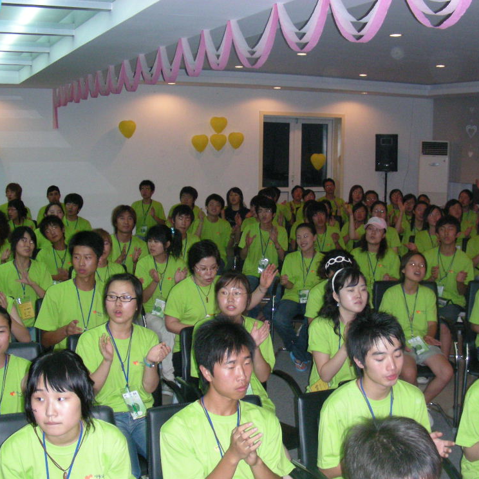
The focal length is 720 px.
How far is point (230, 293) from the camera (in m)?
3.62
